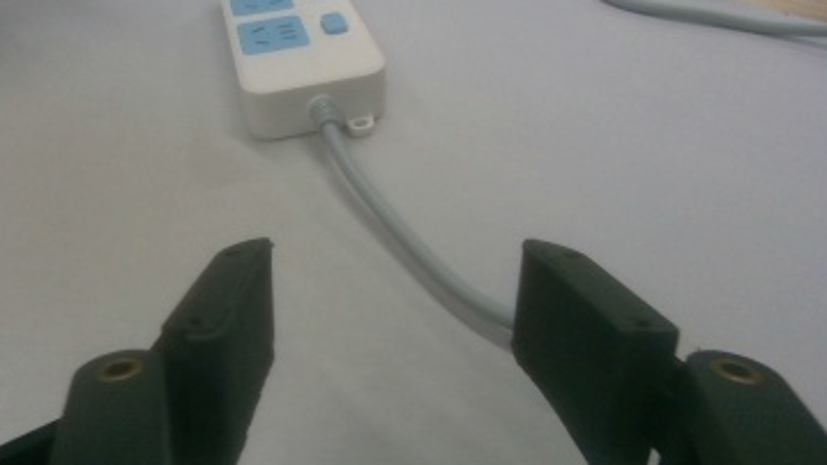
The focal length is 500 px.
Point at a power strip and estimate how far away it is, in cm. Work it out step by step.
Location: (302, 44)
Edge pixels: (234, 52), (376, 47)
Size in pixels = sqrt((376 - 234)**2 + (52 - 47)**2) = 142 px
Physical size ~ 7.2 cm
Distance = focal length * physical size / size in pixels = 500 * 7.2 / 142 = 25.4 cm
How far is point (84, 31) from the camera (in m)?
0.328
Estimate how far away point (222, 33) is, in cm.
32.1
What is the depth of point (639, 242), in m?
0.205
